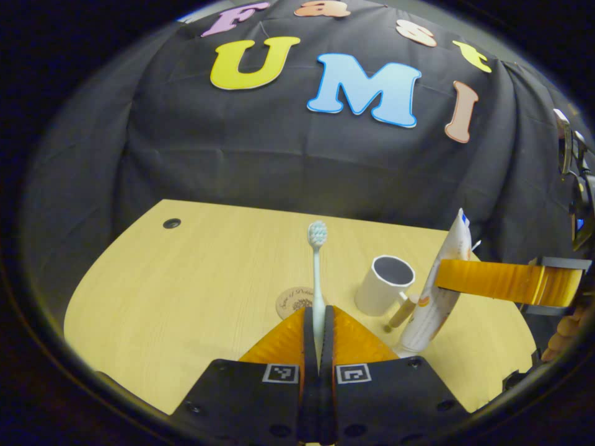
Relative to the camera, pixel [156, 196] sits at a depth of 773 mm.
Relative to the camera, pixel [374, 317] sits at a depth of 328 mm.
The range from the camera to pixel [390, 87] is 494 mm.
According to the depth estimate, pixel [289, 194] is 758 mm from the camera.
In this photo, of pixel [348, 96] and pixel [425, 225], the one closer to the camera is pixel [348, 96].
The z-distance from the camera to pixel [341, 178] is 709 mm.
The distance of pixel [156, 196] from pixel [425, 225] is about 1285 mm.
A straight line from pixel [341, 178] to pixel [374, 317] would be 553 mm long.
